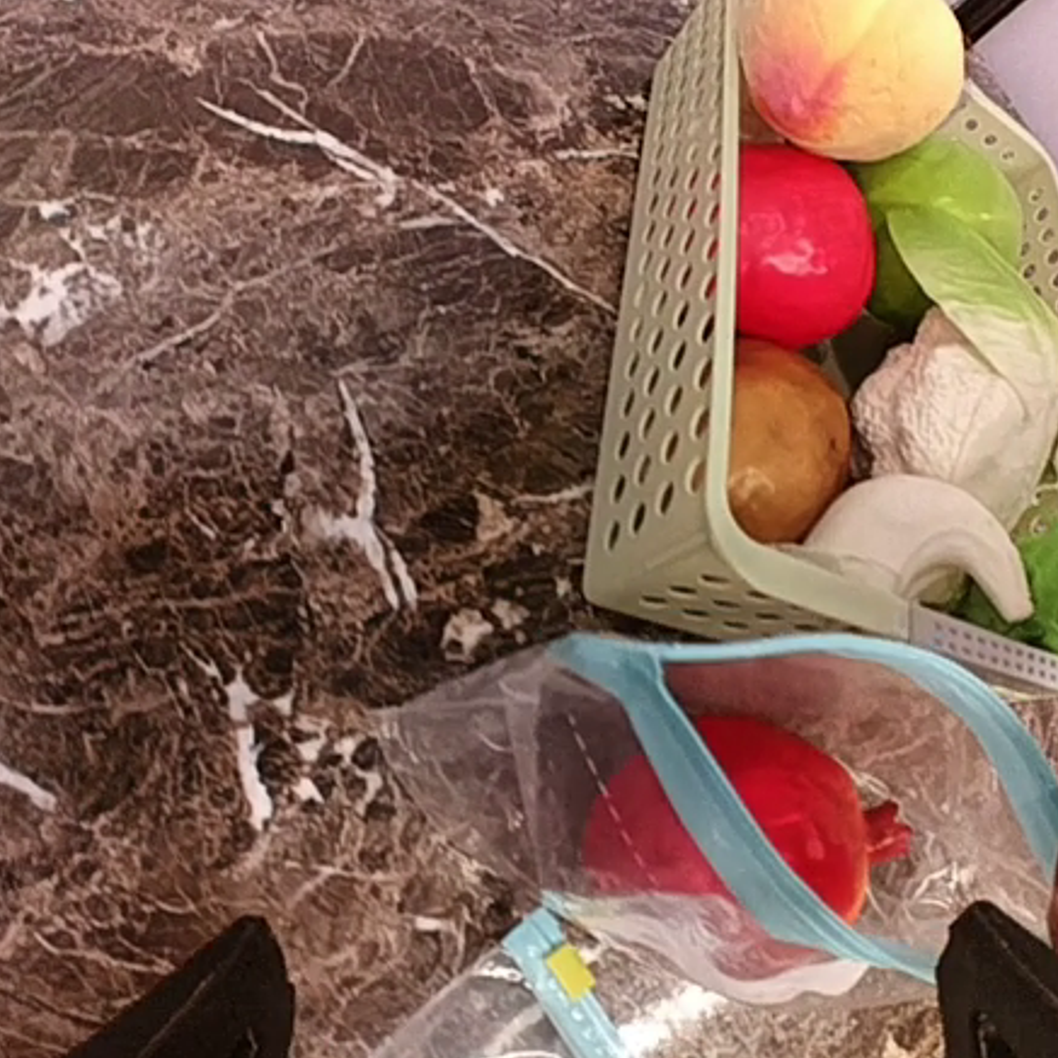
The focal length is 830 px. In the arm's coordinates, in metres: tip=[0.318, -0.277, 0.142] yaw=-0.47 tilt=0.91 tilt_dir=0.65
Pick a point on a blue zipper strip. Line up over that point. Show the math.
Blue zipper strip: at (623, 667)
Going straight down, the gripper lands at: (378, 894)
Error right in the image ≈ 0.003 m
Error up in the image ≈ 0.038 m
Image right, in the arm's axes = (cos(yaw), sin(yaw)) = (cos(-0.47), sin(-0.47)) = (0.892, -0.453)
Image up, in the arm's axes = (-sin(yaw), cos(yaw)) = (0.453, 0.892)
Move = error right × image right + error up × image up = 0.003 × (0.892, -0.453) + 0.038 × (0.453, 0.892) = (0.020, 0.033) m
New position = tip + move = (0.318, -0.277) + (0.020, 0.033) = (0.338, -0.244) m
Distance to move = √(0.020² + 0.033²) = 0.039 m
Lined up before the move (within 0.02 m)? 0.039 ≥ 0.02, so no
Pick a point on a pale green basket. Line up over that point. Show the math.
Pale green basket: at (671, 560)
Going straight down, the gripper lands at: (378, 894)
Error right in the image ≈ 0.054 m
Error up in the image ≈ 0.083 m
Image right, in the arm's axes = (cos(yaw), sin(yaw)) = (cos(-0.47), sin(-0.47)) = (0.892, -0.453)
Image up, in the arm's axes = (-sin(yaw), cos(yaw)) = (0.453, 0.892)
Move = error right × image right + error up × image up = 0.054 × (0.892, -0.453) + 0.083 × (0.453, 0.892) = (0.086, 0.050) m
New position = tip + move = (0.318, -0.277) + (0.086, 0.050) = (0.404, -0.227) m
Distance to move = √(0.086² + 0.050²) = 0.099 m
Lined up before the move (within 0.02 m)? 0.099 ≥ 0.02, so no
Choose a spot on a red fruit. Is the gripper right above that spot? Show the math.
Red fruit: at (805, 233)
Going straight down, the gripper lands at: (378, 894)
Error right in the image ≈ 0.103 m
Error up in the image ≈ 0.196 m
Image right, in the arm's axes = (cos(yaw), sin(yaw)) = (cos(-0.47), sin(-0.47)) = (0.892, -0.453)
Image up, in the arm's axes = (-sin(yaw), cos(yaw)) = (0.453, 0.892)
Move = error right × image right + error up × image up = 0.103 × (0.892, -0.453) + 0.196 × (0.453, 0.892) = (0.181, 0.128) m
New position = tip + move = (0.318, -0.277) + (0.181, 0.128) = (0.499, -0.149) m
Distance to move = √(0.181² + 0.128²) = 0.222 m
Lined up (within 0.02 m)? 0.222 ≥ 0.02, so no
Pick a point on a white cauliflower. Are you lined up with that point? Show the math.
White cauliflower: at (935, 415)
Going straight down, the gripper lands at: (378, 894)
Error right in the image ≈ 0.139 m
Error up in the image ≈ 0.133 m
Image right, in the arm's axes = (cos(yaw), sin(yaw)) = (cos(-0.47), sin(-0.47)) = (0.892, -0.453)
Image up, in the arm's axes = (-sin(yaw), cos(yaw)) = (0.453, 0.892)
Move = error right × image right + error up × image up = 0.139 × (0.892, -0.453) + 0.133 × (0.453, 0.892) = (0.184, 0.056) m
New position = tip + move = (0.318, -0.277) + (0.184, 0.056) = (0.502, -0.221) m
Distance to move = √(0.184² + 0.056²) = 0.192 m
Lined up (within 0.02 m)? 0.192 ≥ 0.02, so no
